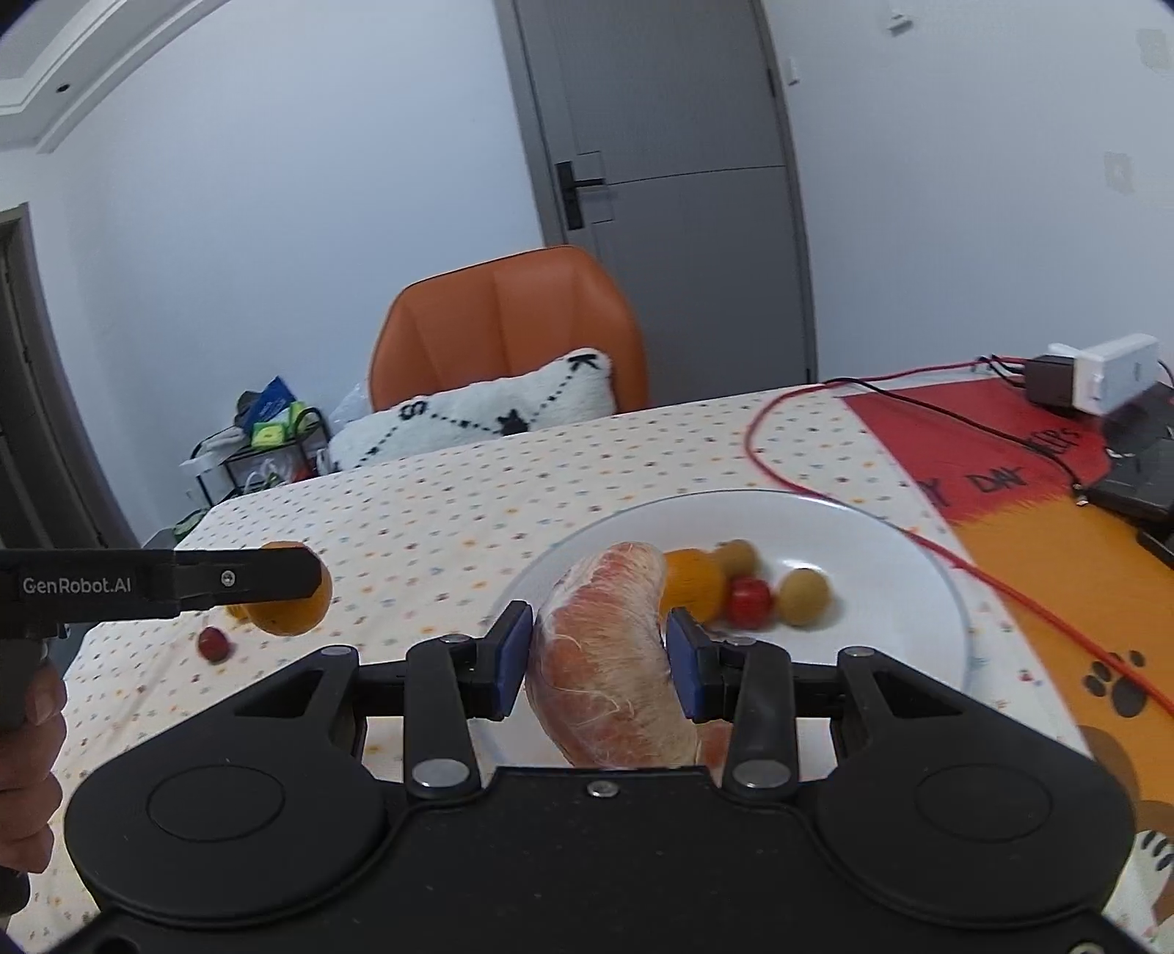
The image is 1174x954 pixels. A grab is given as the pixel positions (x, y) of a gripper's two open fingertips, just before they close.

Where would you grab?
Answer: [[200, 678], [227, 626]]

